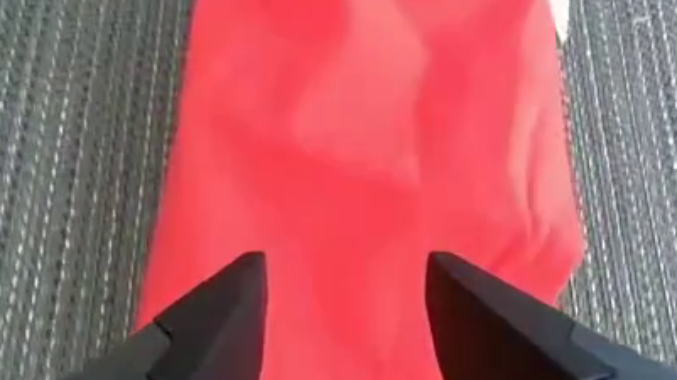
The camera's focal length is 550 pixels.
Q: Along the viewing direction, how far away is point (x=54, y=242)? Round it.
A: Somewhere near 18 centimeters.
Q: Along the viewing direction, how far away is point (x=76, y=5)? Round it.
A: Somewhere near 21 centimeters.
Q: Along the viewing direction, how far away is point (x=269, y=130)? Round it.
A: Somewhere near 18 centimeters.
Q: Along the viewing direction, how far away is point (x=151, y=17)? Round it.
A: Somewhere near 21 centimeters.
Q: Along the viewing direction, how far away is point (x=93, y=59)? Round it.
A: Somewhere near 20 centimeters.
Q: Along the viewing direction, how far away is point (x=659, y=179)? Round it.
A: Somewhere near 22 centimeters.
